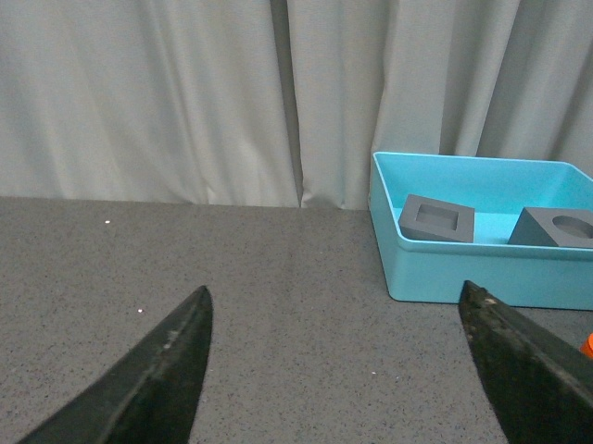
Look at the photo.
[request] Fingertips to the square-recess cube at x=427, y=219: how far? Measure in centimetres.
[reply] around 42.1 cm
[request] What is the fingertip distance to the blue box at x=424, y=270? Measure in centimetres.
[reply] around 35.5 cm
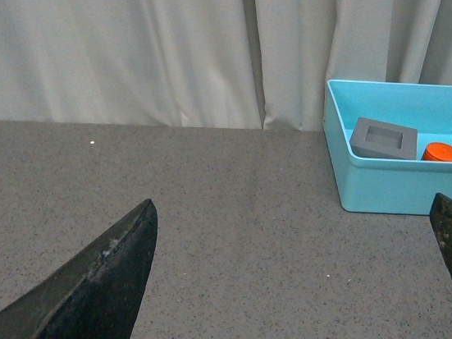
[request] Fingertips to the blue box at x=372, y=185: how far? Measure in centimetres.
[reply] around 35.6 cm
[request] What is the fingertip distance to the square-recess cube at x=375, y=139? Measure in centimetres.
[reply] around 41.4 cm
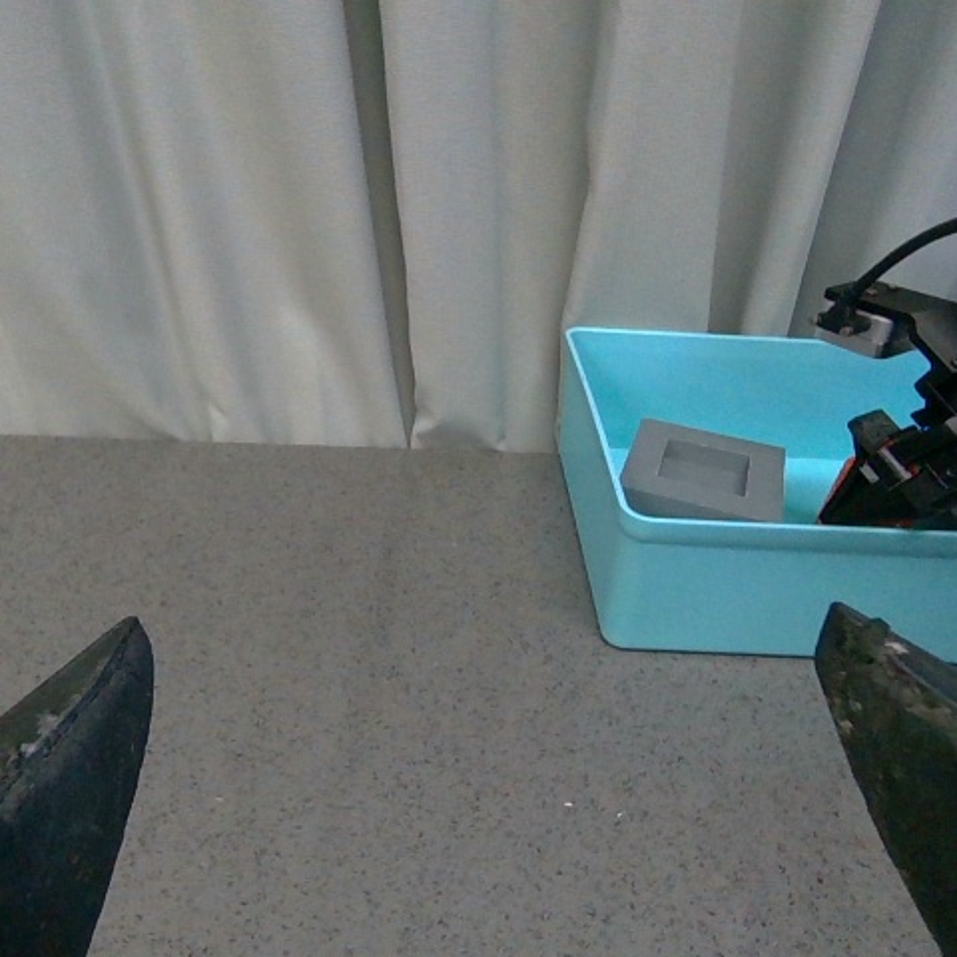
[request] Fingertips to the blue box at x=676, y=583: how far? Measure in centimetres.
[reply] around 35.5 cm
